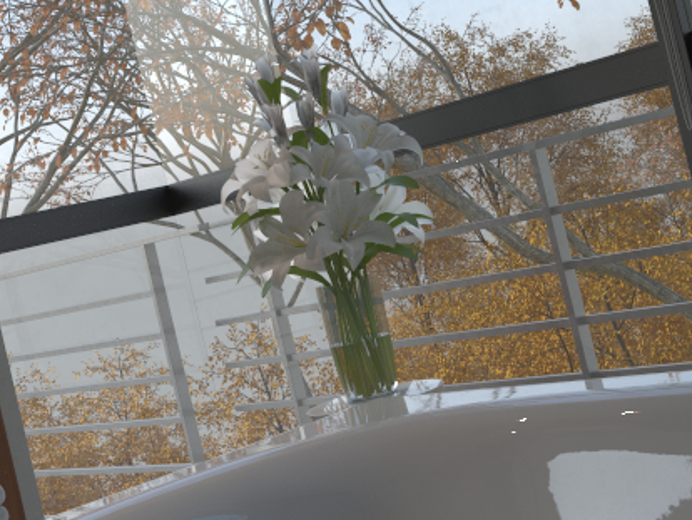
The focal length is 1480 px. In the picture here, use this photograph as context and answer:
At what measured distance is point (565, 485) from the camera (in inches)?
96.7

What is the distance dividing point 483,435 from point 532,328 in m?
4.75

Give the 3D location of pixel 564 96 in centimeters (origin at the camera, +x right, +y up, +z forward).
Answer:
(48, 36, 330)

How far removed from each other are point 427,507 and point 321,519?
0.18 metres

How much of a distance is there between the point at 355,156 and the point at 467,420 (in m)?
0.74

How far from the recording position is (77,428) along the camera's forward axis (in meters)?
9.33

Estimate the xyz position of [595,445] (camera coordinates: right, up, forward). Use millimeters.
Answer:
(398, -296, 2421)

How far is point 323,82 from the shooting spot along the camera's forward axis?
10.5 ft

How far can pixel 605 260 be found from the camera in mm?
6795

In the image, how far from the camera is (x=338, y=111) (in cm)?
325

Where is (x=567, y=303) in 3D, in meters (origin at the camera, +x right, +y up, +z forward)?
(1.03, -0.20, 7.00)

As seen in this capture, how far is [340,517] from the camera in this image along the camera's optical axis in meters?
2.59

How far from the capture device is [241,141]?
21.9 feet

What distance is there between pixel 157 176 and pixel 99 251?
2.53 metres

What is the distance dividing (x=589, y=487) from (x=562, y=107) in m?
1.13

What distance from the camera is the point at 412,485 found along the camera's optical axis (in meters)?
2.61

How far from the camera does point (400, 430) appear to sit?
267 cm
